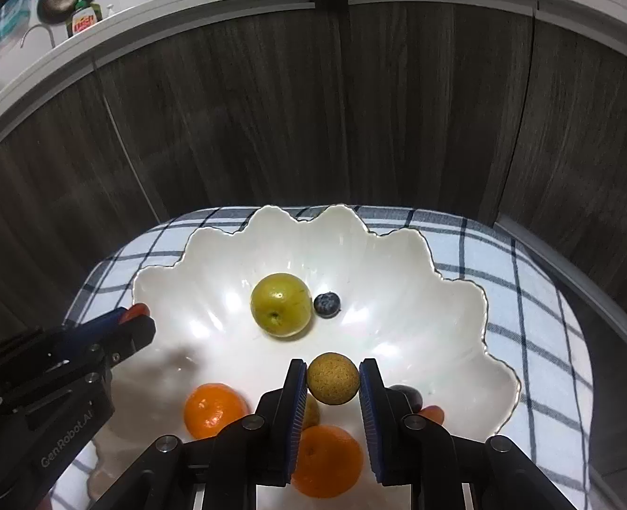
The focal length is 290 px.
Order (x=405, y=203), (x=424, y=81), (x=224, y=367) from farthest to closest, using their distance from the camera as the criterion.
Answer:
(x=405, y=203) > (x=424, y=81) > (x=224, y=367)

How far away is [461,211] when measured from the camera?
456mm

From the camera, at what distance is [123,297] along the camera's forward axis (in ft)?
0.953

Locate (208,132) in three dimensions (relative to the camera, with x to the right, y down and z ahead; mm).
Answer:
(-190, -223, 465)

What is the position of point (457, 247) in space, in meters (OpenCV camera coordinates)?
(0.149, -0.010, 0.274)

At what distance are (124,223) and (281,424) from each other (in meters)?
0.522

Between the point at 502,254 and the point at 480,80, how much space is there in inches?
9.85

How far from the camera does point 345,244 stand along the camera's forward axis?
0.231 m

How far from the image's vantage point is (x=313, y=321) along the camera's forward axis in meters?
0.235

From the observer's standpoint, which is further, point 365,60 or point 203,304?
point 365,60

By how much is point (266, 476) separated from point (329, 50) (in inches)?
25.42

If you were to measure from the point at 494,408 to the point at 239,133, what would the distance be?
1.800ft

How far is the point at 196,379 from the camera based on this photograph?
0.685 ft

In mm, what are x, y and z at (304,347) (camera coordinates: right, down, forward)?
(-7, 72, 220)

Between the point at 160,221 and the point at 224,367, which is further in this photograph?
the point at 160,221

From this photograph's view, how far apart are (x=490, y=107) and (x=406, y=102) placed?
0.537 ft

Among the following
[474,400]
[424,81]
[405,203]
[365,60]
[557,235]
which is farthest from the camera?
[405,203]

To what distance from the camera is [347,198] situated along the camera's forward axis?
0.765 metres

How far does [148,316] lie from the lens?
152 millimetres

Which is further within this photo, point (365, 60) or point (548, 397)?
point (365, 60)

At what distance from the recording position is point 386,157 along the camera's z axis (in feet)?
1.843

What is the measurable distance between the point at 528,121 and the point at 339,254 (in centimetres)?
31.3

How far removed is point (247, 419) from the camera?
2.97 inches
